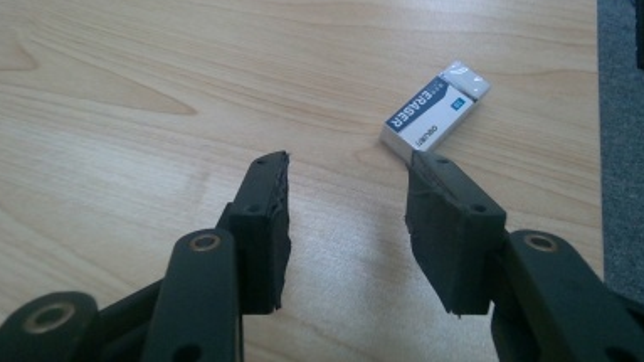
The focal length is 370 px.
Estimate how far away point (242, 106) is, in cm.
14.2
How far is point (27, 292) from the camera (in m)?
0.112
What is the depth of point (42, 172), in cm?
12.9
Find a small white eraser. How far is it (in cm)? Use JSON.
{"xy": [432, 113], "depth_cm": 12.9}
